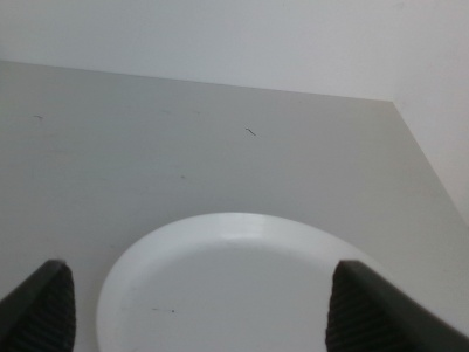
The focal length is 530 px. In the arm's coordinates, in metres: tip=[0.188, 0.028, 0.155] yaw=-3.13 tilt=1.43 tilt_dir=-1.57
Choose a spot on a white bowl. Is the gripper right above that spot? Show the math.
White bowl: pixel (259, 283)
Going straight down, the gripper lands: below the image
Gap right in the image ≈ 0.058 m
Gap up in the image ≈ 0.181 m
Image right, in the arm's axes = (cos(yaw), sin(yaw)) = (cos(-3.13), sin(-3.13)) = (-1.000, -0.012)
Image up, in the arm's axes = (-sin(yaw), cos(yaw)) = (0.012, -1.000)
Move = gap right × image right + gap up × image up = 0.058 × (-1.000, -0.012) + 0.181 × (0.012, -1.000) = (-0.056, -0.182) m
New position = tip + move = (0.188, 0.028) + (-0.056, -0.182) = (0.132, -0.154) m
Length of the move = √((-0.056)² + (-0.182)²) = 0.190 m
Lined up (within 0.02 m)? 0.190 ≥ 0.02, so no
